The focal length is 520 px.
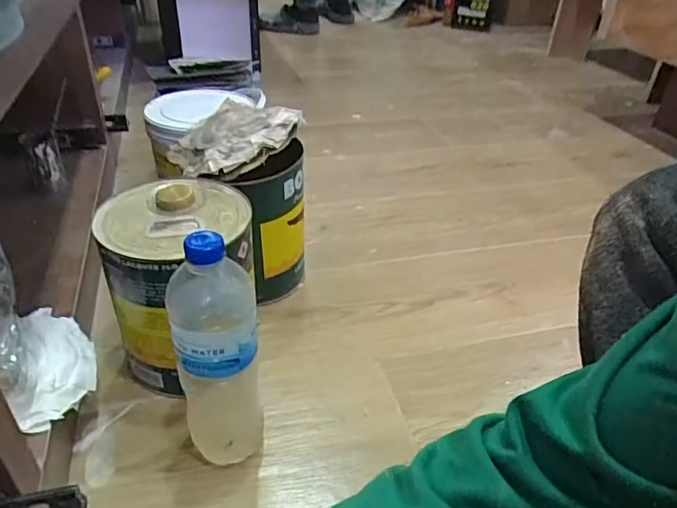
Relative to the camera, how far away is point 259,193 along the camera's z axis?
647mm

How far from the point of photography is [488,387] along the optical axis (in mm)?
649

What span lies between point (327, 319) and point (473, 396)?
227mm

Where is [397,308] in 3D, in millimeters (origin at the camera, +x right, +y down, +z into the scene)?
(86, 80, 771)

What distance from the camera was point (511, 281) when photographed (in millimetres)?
830

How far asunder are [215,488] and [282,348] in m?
0.203

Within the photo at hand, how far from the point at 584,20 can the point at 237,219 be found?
2.343 meters

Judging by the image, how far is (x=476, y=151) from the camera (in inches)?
48.33

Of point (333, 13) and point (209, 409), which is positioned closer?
point (209, 409)

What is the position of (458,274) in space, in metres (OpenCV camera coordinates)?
(0.192, 0.033, 0.837)

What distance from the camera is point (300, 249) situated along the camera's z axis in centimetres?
75.8

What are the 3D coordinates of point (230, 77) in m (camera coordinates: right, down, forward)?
(-0.193, -0.313, 0.931)

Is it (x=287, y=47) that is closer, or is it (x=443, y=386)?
(x=443, y=386)

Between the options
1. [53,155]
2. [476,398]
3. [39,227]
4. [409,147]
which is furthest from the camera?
[409,147]

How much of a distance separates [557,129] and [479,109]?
0.218m

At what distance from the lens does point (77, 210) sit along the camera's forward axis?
81.8 cm

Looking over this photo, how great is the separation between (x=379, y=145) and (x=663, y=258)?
971mm

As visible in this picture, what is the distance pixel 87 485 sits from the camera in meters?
0.523

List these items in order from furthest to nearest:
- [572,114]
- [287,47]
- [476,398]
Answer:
[287,47] > [572,114] > [476,398]

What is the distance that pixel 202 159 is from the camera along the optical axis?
63.7cm

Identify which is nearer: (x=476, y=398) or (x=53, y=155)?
(x=476, y=398)

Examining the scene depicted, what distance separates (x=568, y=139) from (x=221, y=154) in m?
1.086

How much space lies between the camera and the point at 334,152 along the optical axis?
1.206m
